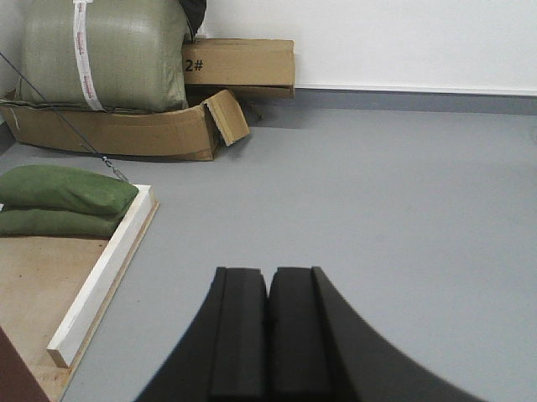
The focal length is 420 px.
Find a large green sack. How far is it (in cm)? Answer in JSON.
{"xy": [42, 186], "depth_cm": 135.4}
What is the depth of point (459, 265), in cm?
132.1
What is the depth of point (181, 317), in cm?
117.6
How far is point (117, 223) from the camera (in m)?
1.386
